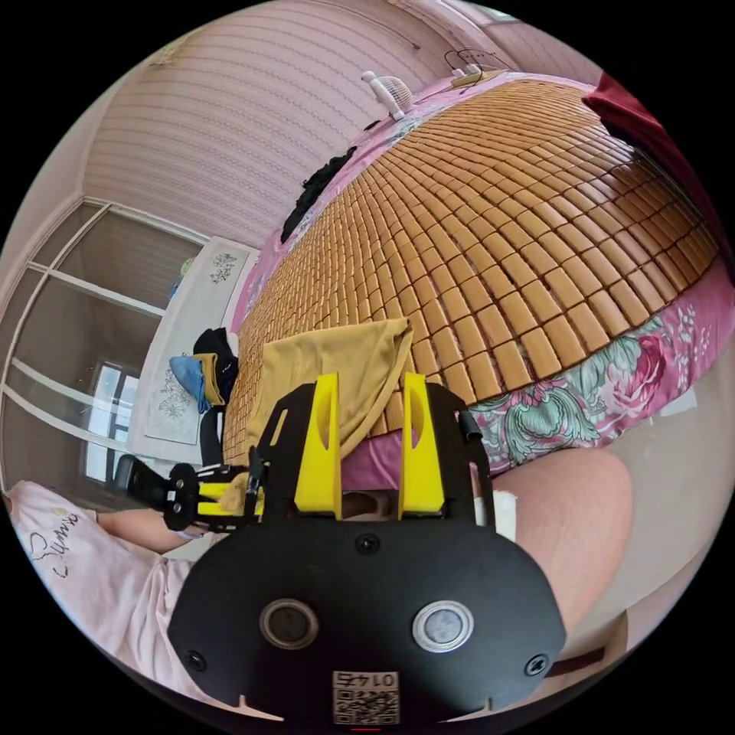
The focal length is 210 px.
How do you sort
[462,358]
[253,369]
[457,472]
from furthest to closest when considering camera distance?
[253,369] > [462,358] > [457,472]

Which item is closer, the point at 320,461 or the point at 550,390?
the point at 320,461

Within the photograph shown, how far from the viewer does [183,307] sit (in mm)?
1218

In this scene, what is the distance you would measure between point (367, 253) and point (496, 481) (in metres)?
0.408

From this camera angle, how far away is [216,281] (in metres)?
1.449

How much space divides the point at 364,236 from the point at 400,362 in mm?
328

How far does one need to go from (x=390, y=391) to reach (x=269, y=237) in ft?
7.072

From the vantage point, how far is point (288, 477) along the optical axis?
0.214ft

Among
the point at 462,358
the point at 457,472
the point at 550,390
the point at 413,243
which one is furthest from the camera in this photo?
the point at 413,243

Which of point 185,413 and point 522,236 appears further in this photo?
point 185,413

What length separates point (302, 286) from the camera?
58.4 cm

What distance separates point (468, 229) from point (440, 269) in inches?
2.77

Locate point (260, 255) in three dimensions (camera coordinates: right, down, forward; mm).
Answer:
(-985, -1099, 1668)

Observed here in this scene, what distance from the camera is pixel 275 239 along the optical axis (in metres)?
1.366

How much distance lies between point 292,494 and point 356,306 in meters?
0.326

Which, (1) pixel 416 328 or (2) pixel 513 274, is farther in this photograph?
(1) pixel 416 328

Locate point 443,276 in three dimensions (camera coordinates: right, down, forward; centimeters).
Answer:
(9.2, -11.8, 23.3)

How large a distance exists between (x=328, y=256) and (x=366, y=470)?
0.514 m

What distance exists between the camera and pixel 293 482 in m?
0.064

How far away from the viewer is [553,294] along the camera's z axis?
142mm

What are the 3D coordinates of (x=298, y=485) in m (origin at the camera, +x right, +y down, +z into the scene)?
(-0.022, 0.036, 0.063)

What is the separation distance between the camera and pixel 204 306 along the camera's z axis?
1332 mm

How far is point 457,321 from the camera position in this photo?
21.0 centimetres
